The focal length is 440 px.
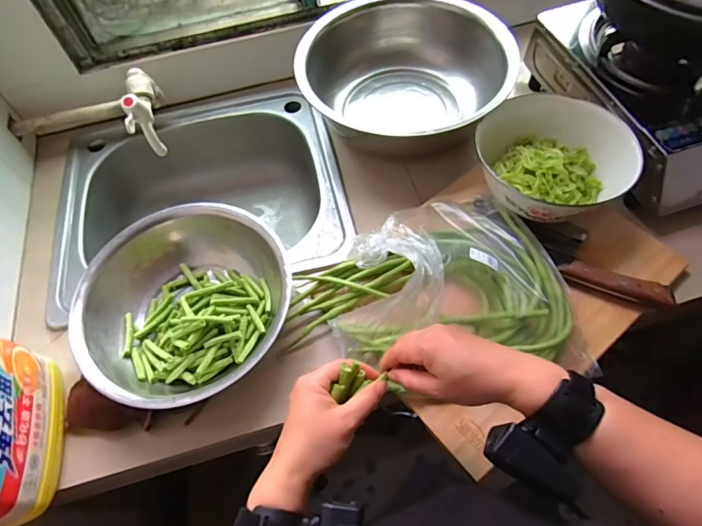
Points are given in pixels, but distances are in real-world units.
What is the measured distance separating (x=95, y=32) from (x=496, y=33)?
660 millimetres

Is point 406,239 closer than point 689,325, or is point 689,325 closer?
point 406,239

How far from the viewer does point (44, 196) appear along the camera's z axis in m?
0.727

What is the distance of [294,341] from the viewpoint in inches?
22.46

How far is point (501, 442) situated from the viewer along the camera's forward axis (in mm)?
339

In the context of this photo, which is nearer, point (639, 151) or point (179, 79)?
point (639, 151)

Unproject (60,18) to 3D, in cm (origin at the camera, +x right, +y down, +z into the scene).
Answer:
(-43.9, -36.9, 66.5)

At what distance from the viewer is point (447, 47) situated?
0.753m

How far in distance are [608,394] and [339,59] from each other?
2.142 ft

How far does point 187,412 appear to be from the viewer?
1.745 ft

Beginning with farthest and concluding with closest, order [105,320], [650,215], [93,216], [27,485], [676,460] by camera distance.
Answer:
[93,216], [650,215], [105,320], [27,485], [676,460]

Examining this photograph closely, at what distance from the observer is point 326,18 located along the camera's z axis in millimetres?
720

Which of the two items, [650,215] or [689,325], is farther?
[689,325]

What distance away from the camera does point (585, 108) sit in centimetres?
62.4

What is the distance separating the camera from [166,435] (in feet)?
1.744

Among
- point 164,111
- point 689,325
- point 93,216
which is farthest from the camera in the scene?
point 689,325

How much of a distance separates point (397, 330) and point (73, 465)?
0.407m

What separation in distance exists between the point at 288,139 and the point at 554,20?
1.614 feet

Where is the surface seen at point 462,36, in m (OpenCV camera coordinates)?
(0.186, -0.378, 0.730)

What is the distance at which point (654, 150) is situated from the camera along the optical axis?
56.8 cm

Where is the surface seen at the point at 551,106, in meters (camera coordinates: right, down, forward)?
(0.305, -0.238, 0.665)

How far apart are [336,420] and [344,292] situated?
0.763 feet

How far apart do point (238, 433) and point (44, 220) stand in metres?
0.480
